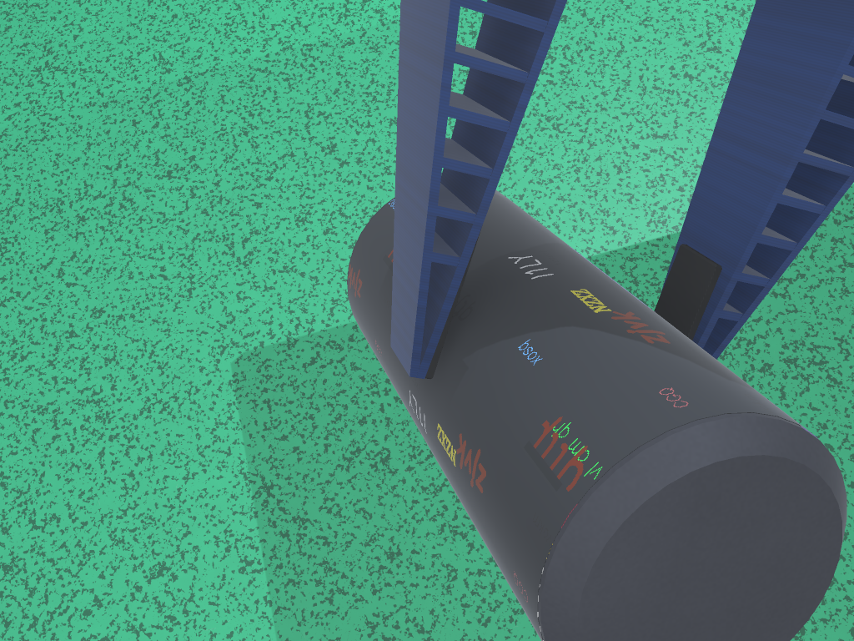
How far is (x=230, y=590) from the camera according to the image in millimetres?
1233

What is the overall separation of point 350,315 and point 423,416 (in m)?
1.21

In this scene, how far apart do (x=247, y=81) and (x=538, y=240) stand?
150.5cm

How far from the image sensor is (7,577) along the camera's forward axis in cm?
127.5

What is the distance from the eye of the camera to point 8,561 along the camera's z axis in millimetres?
1285

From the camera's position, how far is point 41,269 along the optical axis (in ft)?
4.90

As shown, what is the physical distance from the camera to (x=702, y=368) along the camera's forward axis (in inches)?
5.92

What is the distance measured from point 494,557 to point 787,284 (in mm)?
1280

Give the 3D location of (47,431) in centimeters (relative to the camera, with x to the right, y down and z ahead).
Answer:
(-54.5, 16.0, 136.5)

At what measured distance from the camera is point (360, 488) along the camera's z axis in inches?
50.15

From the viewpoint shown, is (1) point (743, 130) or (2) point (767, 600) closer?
(2) point (767, 600)

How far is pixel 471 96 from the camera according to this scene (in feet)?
0.59

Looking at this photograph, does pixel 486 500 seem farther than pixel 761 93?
No

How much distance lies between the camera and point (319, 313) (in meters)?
1.40

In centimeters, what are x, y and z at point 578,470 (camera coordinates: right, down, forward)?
(2.2, 2.2, 13.7)

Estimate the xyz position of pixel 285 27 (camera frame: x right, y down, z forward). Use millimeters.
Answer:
(-248, -514, 1664)

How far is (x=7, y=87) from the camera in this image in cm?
167.5

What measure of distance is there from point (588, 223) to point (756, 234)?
1.25 meters

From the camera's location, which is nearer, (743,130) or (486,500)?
(486,500)

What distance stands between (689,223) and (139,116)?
1.54 metres

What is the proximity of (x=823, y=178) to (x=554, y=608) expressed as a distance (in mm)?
109
